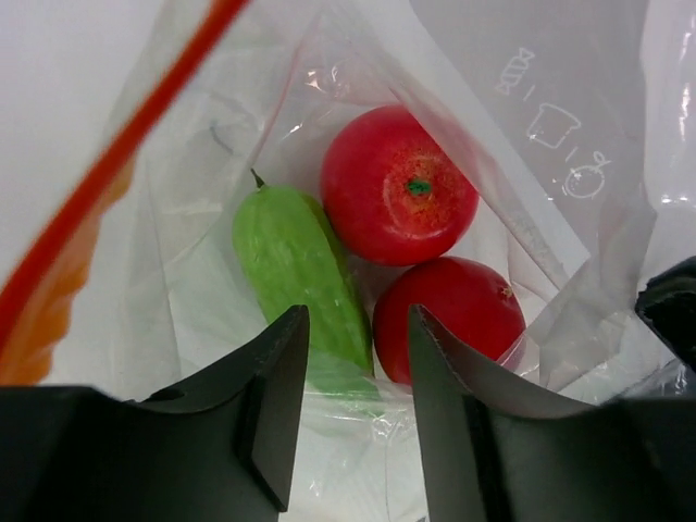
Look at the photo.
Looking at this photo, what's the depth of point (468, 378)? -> 0.083 metres
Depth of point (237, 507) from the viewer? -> 0.072 metres
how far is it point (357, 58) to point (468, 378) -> 0.203 metres
